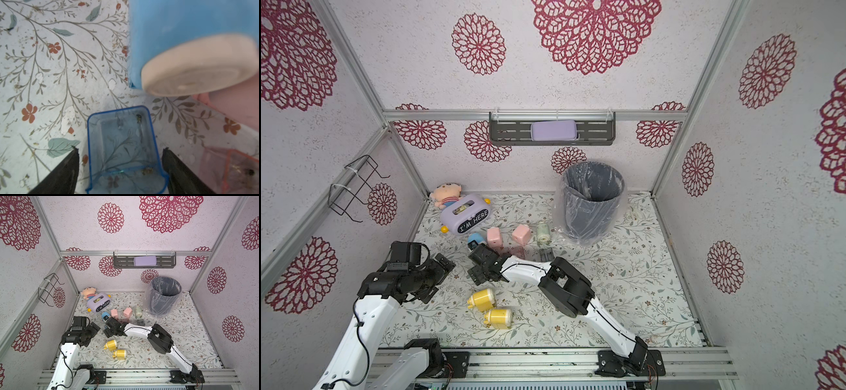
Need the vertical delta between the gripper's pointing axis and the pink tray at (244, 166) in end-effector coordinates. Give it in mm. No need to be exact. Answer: 10 mm down.
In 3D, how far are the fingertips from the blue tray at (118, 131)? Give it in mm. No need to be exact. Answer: 22 mm.
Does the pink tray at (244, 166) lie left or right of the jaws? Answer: Right.
